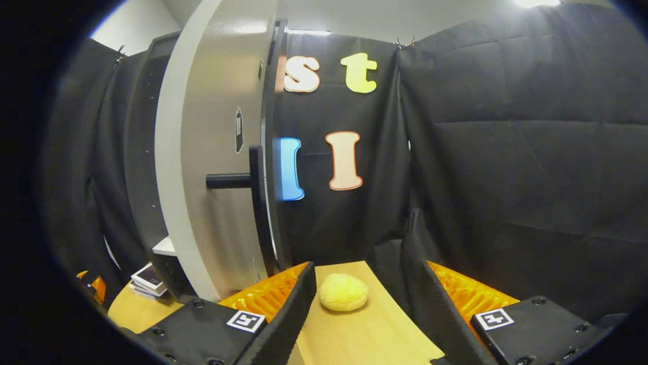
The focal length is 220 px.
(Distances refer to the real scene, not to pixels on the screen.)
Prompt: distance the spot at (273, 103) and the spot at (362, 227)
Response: 33.3 inches

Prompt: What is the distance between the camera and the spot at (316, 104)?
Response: 38.9 inches

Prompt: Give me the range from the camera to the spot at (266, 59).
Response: 14.8 inches

